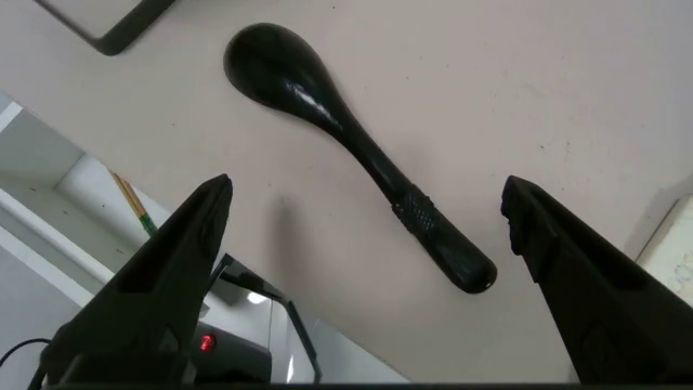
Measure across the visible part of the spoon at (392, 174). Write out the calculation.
Physical size ~ 16.1 cm
Opposite edges: (237, 34), (496, 267)
Size in the image = sqrt((496 - 237)**2 + (267 - 34)**2) = 348 px
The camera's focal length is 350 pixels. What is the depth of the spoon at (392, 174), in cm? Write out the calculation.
Depth = focal length * physical size / size in the image = 350 * 16.1 / 348 = 16.2 cm
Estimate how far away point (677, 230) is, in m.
0.160
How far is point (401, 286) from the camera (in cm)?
16.0
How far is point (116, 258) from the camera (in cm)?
48.8
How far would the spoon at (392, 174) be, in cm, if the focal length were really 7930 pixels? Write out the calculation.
Depth = focal length * physical size / size in the image = 7930 * 16.1 / 348 = 366.9 cm
